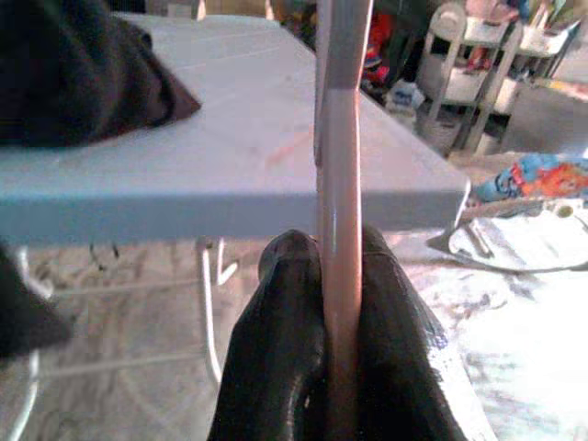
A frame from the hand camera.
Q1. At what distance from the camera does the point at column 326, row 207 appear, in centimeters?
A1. roughly 7.0cm

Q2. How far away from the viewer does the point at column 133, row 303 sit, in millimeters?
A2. roughly 1018mm

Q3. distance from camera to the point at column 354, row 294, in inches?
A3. roughly 2.5in

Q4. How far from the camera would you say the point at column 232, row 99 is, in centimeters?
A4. roughly 35.9cm

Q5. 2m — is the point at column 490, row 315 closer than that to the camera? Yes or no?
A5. yes

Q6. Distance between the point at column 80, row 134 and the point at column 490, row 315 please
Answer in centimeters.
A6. roughly 121.3cm

